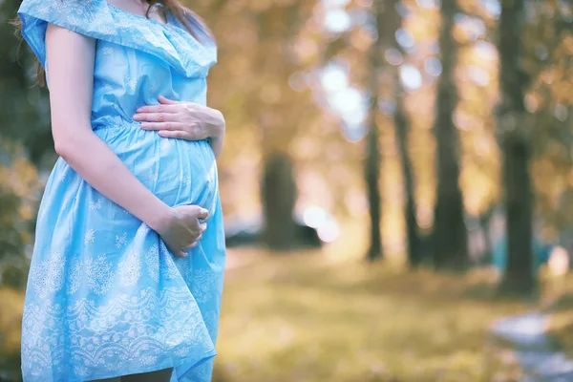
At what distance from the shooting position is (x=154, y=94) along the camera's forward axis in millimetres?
2025

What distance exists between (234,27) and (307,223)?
18584 mm

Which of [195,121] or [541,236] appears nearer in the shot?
[195,121]

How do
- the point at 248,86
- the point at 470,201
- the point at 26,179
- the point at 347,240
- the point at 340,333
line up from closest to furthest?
the point at 26,179 < the point at 340,333 < the point at 248,86 < the point at 470,201 < the point at 347,240

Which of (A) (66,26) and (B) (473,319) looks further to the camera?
(B) (473,319)

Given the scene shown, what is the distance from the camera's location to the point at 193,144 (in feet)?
6.86

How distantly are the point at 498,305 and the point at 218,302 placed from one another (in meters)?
7.69

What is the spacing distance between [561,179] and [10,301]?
7296mm

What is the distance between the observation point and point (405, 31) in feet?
40.6

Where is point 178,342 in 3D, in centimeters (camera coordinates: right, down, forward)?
(-27, 37, 183)

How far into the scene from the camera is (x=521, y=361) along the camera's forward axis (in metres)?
5.63

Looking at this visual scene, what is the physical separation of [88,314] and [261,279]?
1196 cm

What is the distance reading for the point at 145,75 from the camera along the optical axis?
1.97 metres

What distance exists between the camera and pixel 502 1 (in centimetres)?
912

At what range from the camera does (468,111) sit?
41.9 feet

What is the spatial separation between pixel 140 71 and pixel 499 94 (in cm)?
825

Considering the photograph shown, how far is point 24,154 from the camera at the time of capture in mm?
5258

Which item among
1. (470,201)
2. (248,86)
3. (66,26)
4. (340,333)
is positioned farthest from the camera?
(470,201)

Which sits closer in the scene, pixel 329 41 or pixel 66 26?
pixel 66 26

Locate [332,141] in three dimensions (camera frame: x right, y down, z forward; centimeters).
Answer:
(113, -120, 1808)

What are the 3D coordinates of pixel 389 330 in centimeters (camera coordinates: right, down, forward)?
(104, 142, 753)

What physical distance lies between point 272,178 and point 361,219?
494cm

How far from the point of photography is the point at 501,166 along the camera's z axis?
32.7 feet
